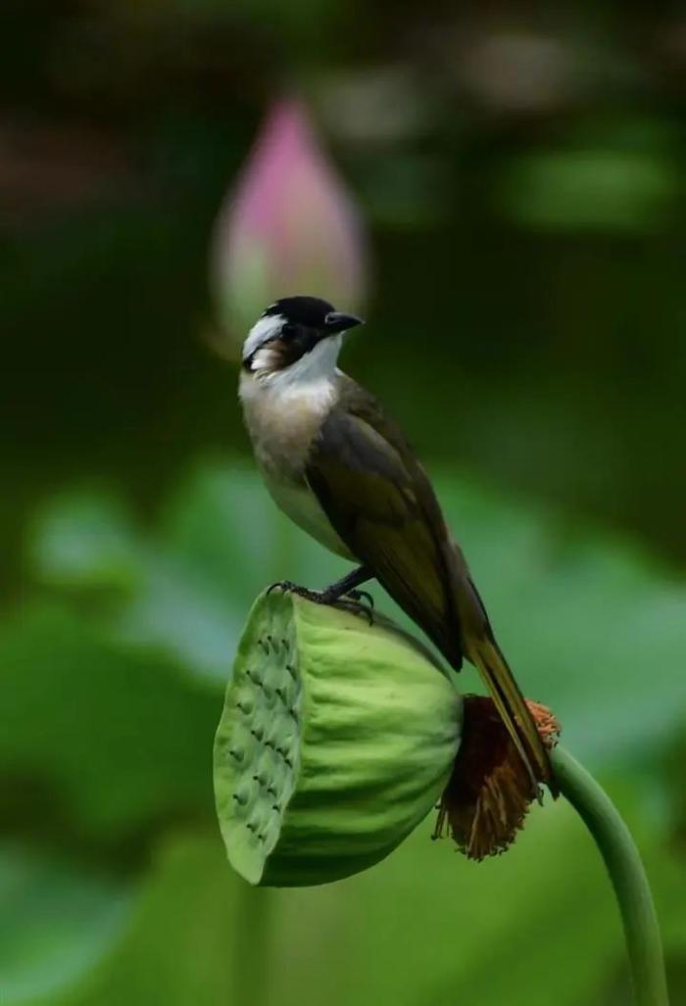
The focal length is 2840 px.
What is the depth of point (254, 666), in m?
0.899
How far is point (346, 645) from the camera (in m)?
0.872
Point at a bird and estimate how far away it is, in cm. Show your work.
Pixel: (367, 497)
Edges: (259, 320), (553, 790)
Apparent size = √((553 - 259)² + (790 - 320)²) = 554 px
Actual size ≈ 17.5 cm
Distance from the camera = focal length · actual size / apparent size = 2840 · 17.5 / 554 = 89.7 cm
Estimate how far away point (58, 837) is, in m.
1.844
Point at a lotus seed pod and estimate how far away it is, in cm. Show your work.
Pixel: (327, 742)
Edges: (291, 886), (359, 616)
Apparent size = √((359 - 291)² + (886 - 616)²) = 278 px
Actual size ≈ 8.5 cm
Distance from the camera = focal length · actual size / apparent size = 2840 · 8.5 / 278 = 86.8 cm
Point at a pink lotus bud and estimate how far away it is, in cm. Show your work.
Pixel: (284, 227)
Edges: (240, 340), (303, 107)
Apparent size = √((303 - 240)² + (340 - 107)²) = 241 px
Actual size ≈ 11.7 cm
Distance from the camera = focal length · actual size / apparent size = 2840 · 11.7 / 241 = 137.9 cm
